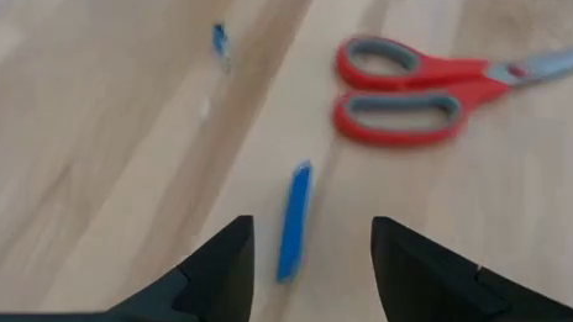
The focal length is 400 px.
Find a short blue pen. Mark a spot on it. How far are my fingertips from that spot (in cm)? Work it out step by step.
Where the fingertips would meet: at (311, 230), depth ≈ 10.9 cm
Short blue pen: at (294, 222), depth ≈ 17.3 cm
Forward = object depth - fingertip depth = 17.3 - 10.9 = 6.4 cm
Right of the fingertips ≈ -0.1 cm
Down from the fingertips ≈ 0.7 cm
Straight-line distance = √(forward² + right² + down²) = √(6.4² + (-0.1)² + 0.7²) = 6.4 cm
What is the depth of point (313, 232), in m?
0.178
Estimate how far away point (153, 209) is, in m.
0.178
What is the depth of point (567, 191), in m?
0.198
